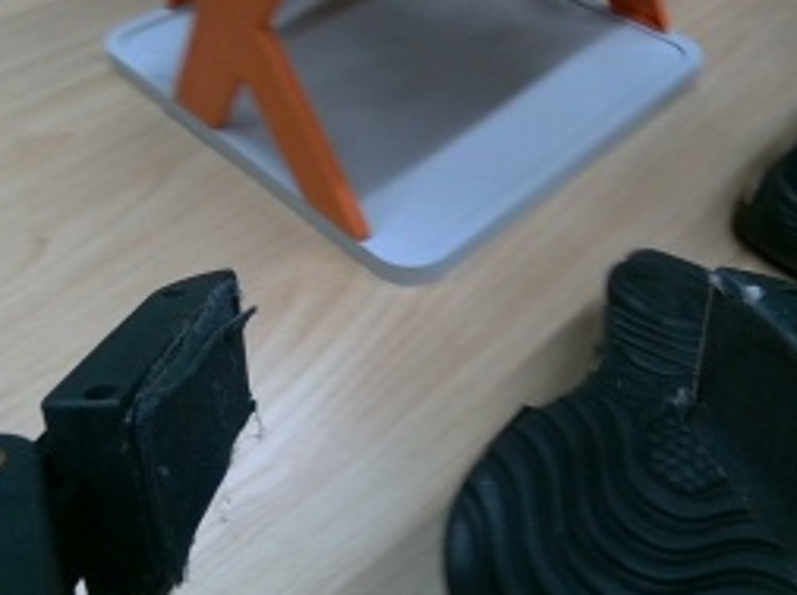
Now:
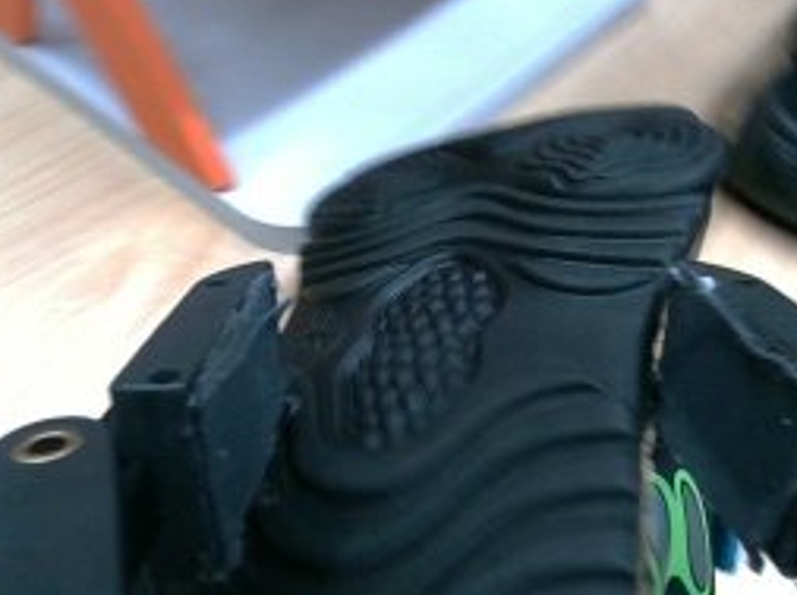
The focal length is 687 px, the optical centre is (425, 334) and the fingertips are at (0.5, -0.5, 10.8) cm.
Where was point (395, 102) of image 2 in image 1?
[491, 169]
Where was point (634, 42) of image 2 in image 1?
[681, 115]
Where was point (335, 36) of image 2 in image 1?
[445, 115]
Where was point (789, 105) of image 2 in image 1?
[791, 179]
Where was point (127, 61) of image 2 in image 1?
[294, 140]
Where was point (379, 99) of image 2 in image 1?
[478, 165]
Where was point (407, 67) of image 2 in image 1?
[501, 140]
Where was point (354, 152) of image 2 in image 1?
[458, 209]
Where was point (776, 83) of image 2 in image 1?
[785, 158]
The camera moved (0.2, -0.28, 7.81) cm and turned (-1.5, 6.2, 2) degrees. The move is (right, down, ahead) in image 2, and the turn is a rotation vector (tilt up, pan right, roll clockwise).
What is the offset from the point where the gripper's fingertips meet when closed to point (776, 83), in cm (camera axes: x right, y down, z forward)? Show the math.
In image 1: (785, 158)
Lens distortion: small
With the camera's turn undone = (785, 158) rotated by (1.5, -6.2, -2) degrees = (691, 137)
Disparity in x = 691 - 776 = -85 px
Pixels from centre = 691 - 425 = 266 px
Depth = (focal length * move right - pixels from centre * move ahead) / disparity = (687 * 0.2 - 266 * 7.81) / (-85) = (137.4 - 2077.46) / (-85) = -1940.06 / (-85) = 22.8 cm
Right of the camera: about 11.8 cm
Down from the camera: about -8.4 cm
From the fingertips = (right, down, depth) - fingertips = (11.8, -8.4, 22.8) - (0.5, -0.5, 10.8) = (11.3, -7.9, 12.0) cm
If I closed now, would that point be between the fingertips? no
